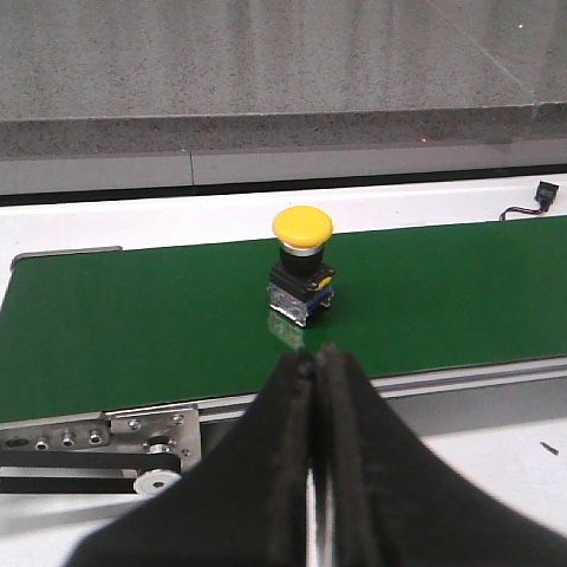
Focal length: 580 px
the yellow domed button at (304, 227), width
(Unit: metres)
0.035 m
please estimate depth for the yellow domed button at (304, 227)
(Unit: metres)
0.346 m
